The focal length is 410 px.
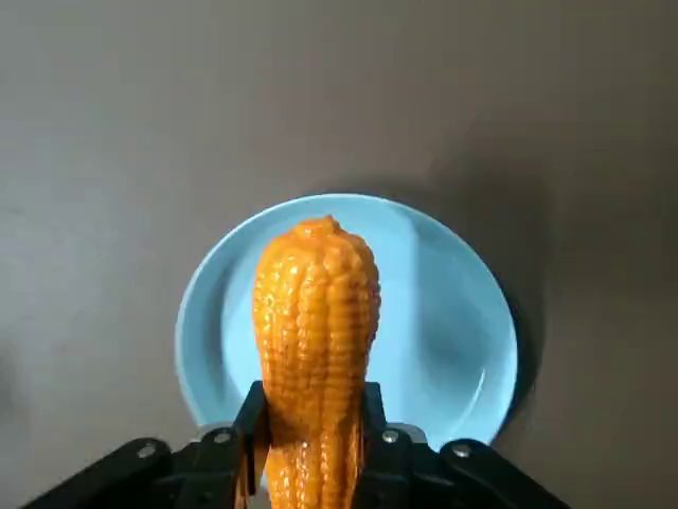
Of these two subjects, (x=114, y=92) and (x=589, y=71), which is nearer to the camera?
(x=589, y=71)

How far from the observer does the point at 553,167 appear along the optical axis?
0.679 ft

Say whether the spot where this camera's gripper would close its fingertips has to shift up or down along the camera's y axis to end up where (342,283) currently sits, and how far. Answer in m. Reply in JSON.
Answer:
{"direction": "up", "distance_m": 0.046}

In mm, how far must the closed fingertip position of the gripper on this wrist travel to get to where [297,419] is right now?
21

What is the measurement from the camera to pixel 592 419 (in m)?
0.24

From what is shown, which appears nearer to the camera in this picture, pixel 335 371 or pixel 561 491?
pixel 335 371

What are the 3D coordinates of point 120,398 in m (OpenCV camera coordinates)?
(-0.142, 0.091, 0.262)

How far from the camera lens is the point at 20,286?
9.85 inches

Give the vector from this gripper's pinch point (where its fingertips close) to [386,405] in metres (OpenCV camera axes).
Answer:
(0.036, 0.034, 0.087)

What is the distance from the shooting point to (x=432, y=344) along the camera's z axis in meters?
0.23

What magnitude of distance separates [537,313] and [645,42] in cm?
14.0

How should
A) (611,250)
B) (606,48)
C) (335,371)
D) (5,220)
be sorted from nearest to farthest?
(335,371) → (606,48) → (611,250) → (5,220)

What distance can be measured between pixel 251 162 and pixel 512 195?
13.8 cm

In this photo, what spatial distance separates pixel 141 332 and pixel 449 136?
0.21m

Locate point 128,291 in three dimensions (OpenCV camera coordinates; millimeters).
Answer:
(-127, 21, 244)

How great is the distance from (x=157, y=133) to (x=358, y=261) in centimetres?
15.2

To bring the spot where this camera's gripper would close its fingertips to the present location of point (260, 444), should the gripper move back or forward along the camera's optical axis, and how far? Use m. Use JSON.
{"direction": "back", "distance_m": 0.034}

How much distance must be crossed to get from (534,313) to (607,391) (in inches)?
2.56

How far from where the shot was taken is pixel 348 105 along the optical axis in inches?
8.23

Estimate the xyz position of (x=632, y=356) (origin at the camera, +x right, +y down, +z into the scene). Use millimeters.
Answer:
(163, 56, 226)

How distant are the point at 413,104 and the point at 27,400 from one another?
0.30 meters

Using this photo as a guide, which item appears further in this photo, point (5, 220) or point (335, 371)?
point (5, 220)

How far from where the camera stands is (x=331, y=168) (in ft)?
0.71

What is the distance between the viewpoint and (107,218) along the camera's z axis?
23.5 cm

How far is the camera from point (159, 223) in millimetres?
233

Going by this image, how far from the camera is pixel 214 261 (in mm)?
221

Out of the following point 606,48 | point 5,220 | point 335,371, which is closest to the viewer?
point 335,371
